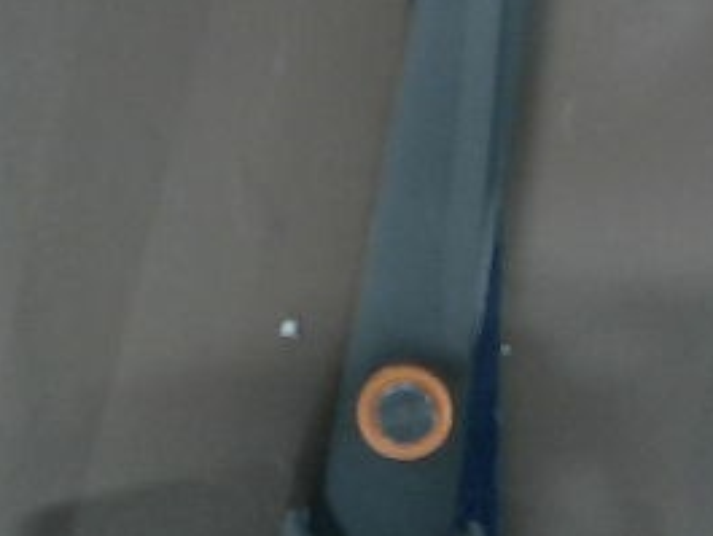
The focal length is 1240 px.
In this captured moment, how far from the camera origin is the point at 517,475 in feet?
0.503

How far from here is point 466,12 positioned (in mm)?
136

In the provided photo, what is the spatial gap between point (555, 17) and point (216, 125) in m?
0.040

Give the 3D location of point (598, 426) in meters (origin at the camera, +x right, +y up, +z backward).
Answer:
(0.028, -0.019, -0.153)

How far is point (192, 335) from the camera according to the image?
0.474 feet

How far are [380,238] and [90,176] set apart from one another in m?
0.034

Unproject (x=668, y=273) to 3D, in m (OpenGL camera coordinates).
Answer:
(0.036, 0.000, -0.148)

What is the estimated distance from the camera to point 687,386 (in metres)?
0.152

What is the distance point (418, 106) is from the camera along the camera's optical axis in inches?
5.45

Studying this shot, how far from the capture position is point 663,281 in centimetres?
14.9

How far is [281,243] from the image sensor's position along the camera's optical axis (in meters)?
0.143

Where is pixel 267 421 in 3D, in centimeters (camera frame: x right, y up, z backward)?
(-1.1, -1.8, -14.8)

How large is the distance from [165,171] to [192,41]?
15mm

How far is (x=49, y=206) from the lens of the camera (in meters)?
0.139

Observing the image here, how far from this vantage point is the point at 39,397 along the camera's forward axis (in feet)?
0.475

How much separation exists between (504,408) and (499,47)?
4.3 centimetres
